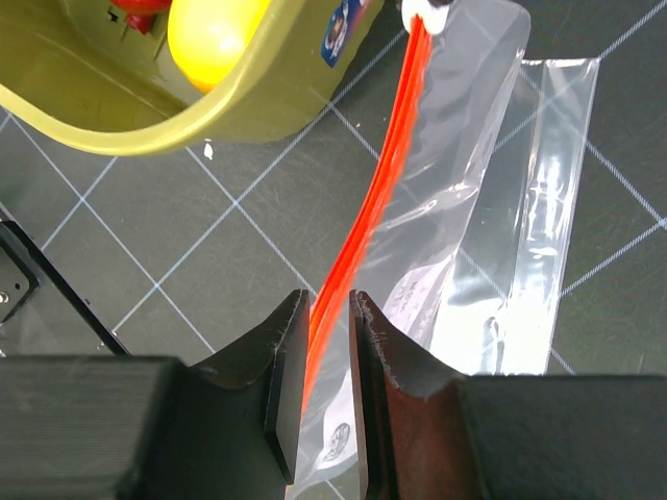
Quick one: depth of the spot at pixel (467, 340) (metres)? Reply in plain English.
Along the camera's viewing axis, the spot at pixel (467, 340) is 0.307 m out.
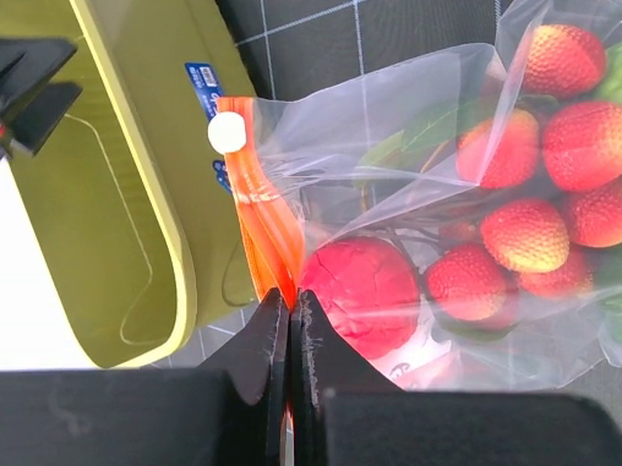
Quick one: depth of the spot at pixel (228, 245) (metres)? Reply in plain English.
Along the camera's viewing axis, the spot at pixel (228, 245) is 0.352 m out.
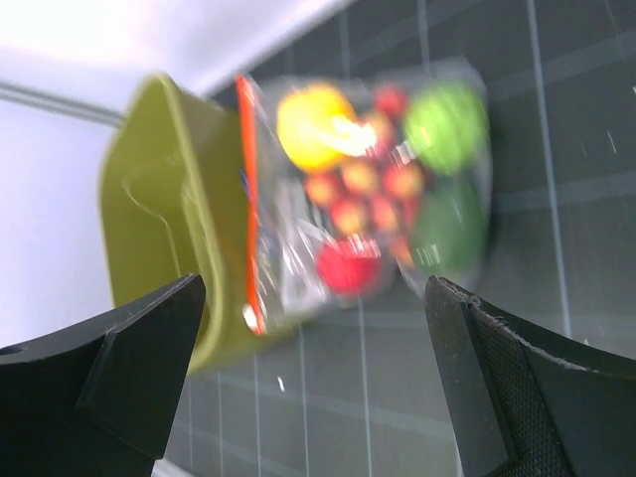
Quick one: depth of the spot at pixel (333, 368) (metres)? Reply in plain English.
Along the camera's viewing axis, the spot at pixel (333, 368) is 0.485 m out.
